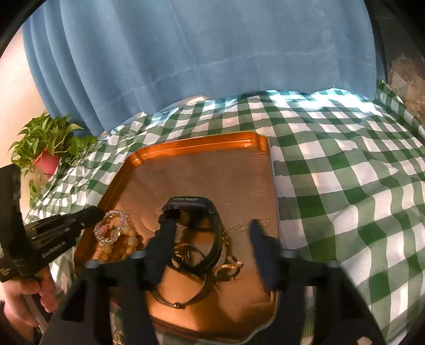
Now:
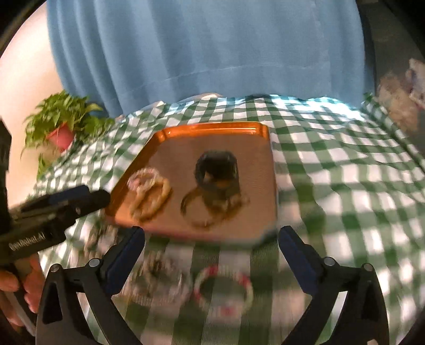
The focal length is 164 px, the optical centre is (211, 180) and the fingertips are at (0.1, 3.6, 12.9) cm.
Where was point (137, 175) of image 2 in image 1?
[105, 220]
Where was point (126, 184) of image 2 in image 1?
[93, 233]
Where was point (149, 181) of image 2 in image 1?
[115, 231]
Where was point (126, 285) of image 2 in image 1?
out of view
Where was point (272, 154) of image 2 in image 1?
[275, 182]
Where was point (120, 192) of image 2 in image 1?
[88, 241]
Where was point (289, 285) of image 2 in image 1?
out of view
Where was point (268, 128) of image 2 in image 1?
[267, 138]
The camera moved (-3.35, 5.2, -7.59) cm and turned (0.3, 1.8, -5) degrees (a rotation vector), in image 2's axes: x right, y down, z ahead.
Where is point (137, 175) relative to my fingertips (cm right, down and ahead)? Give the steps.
Same point in image 1: (105, 220)
Lens distortion: too large to triangulate
Depth ≈ 26.8 cm
Right of the camera ≈ -13.0 cm
Down from the camera ≈ -0.9 cm
Offset = (right, down, depth) − fingertips = (-13.0, -0.9, 26.8) − (0.1, 3.6, 12.9) = (-13.1, -4.5, 13.9) cm
Between the fingers? no
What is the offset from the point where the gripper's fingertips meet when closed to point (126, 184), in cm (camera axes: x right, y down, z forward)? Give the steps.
Same point in image 1: (93, 233)
Lens distortion: too large to triangulate
Depth ≈ 26.0 cm
Right of the camera ≈ -14.9 cm
Down from the camera ≈ 0.7 cm
Offset = (right, down, depth) − fingertips = (-14.9, 0.7, 26.0) − (0.1, 3.6, 12.9) = (-15.0, -2.9, 13.1) cm
Between the fingers? no
